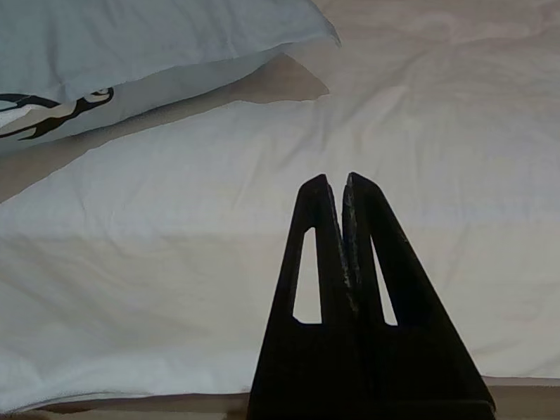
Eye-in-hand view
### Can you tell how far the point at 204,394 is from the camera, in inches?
20.2 in

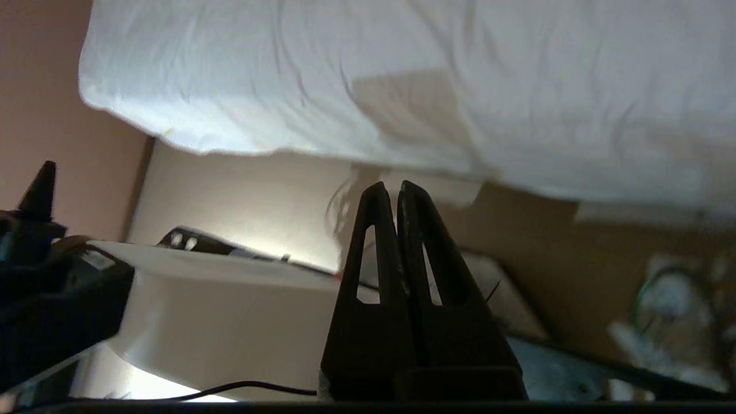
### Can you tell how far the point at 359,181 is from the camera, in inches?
44.8 in

